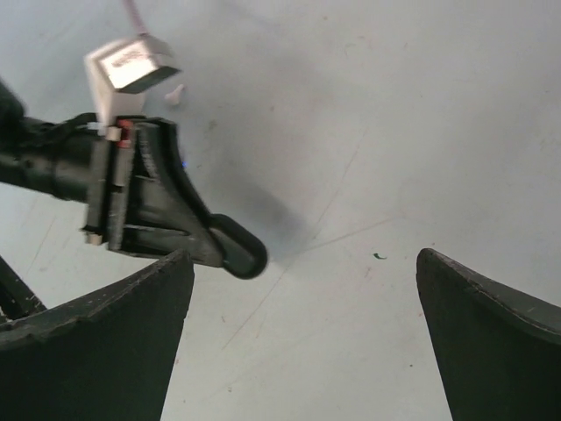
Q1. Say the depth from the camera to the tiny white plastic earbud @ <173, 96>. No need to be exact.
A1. Roughly 45 cm from the viewpoint.

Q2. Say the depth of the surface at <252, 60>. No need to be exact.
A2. Roughly 46 cm from the viewpoint.

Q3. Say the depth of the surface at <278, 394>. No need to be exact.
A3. Roughly 34 cm from the viewpoint.

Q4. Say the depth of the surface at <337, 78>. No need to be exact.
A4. Roughly 42 cm from the viewpoint.

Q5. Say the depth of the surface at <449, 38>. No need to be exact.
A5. Roughly 40 cm from the viewpoint.

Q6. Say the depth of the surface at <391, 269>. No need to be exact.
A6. Roughly 34 cm from the viewpoint.

